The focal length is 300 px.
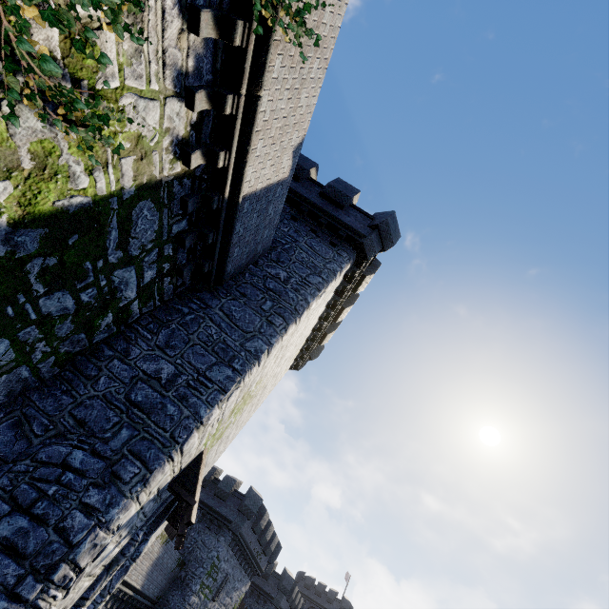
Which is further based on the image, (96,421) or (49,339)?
(96,421)

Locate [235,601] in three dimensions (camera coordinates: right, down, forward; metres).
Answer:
(-6.34, 27.31, 27.97)

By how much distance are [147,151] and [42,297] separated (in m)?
2.93

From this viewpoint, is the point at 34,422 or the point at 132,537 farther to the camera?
the point at 132,537

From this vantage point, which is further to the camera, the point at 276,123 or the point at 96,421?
the point at 276,123

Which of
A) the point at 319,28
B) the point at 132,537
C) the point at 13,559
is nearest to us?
the point at 13,559

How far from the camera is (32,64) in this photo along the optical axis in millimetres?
3027

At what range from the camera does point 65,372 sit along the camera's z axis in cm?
634

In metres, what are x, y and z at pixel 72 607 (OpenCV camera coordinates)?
(-4.84, 6.33, 6.36)

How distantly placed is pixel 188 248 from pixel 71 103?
13.3ft

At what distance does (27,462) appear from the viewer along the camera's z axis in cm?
512

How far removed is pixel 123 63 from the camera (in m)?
3.93

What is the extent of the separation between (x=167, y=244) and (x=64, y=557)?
18.7 feet

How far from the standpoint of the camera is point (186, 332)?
309 inches

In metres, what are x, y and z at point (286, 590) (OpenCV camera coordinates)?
(-2.13, 34.54, 36.78)

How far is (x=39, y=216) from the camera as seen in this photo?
418 centimetres

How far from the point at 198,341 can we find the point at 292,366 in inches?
449

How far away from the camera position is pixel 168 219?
638cm

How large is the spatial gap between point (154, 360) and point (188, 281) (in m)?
2.44

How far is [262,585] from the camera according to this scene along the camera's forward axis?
3728 centimetres

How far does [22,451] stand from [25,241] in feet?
12.4

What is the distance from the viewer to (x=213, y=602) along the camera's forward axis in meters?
24.9

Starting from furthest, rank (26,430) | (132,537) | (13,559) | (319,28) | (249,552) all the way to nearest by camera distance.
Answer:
(249,552)
(132,537)
(319,28)
(26,430)
(13,559)
